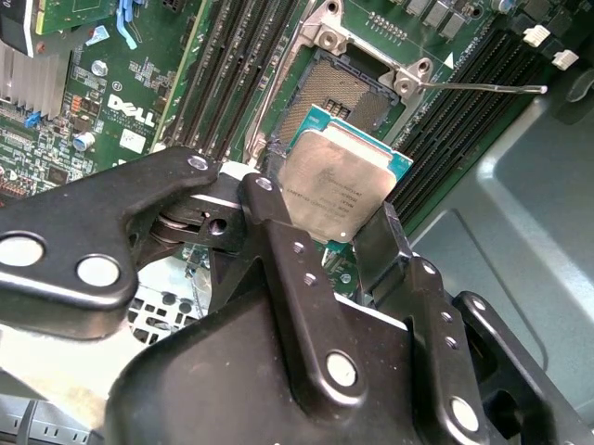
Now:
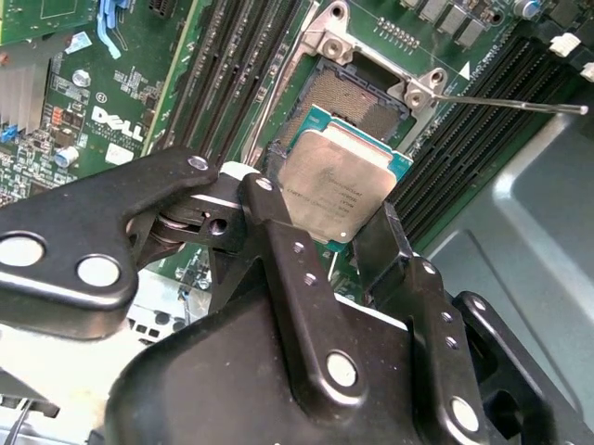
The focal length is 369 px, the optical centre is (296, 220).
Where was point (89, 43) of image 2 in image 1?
[107, 35]
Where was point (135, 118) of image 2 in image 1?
[148, 105]
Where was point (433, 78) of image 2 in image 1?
[420, 67]
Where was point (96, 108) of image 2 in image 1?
[112, 95]
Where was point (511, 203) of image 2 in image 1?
[494, 183]
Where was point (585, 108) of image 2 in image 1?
[544, 88]
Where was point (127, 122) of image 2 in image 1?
[140, 109]
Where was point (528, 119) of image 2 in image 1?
[508, 104]
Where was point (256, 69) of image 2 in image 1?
[259, 60]
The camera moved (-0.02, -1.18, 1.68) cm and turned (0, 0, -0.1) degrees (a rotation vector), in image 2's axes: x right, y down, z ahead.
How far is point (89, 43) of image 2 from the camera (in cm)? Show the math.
In image 1: (107, 35)
Lens distortion: small
Without the rotation = (107, 35) rotated by (0, 0, 0.1) degrees = (107, 35)
Parallax in x = 107 - 89 = 18 px
Pixels from centre = 107 - 296 = -189 px
Depth = (focal length × move right - pixels from centre × move ahead) / parallax = (369 × (-0.02) - (-189) × 1.68) / 18 = (-7.38 - (-317.52)) / 18 = 310.14 / 18 = 17.2 cm
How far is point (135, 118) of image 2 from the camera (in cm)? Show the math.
In image 1: (148, 105)
Lens distortion: small
Without the rotation = (148, 105) rotated by (0, 0, 0.1) degrees = (148, 105)
Parallax in x = 148 - 135 = 13 px
Pixels from centre = 148 - 296 = -148 px
Depth = (focal length × move right - pixels from centre × move ahead) / parallax = (369 × (-0.02) - (-148) × 1.68) / 13 = (-7.38 - (-248.64)) / 13 = 241.26 / 13 = 18.6 cm
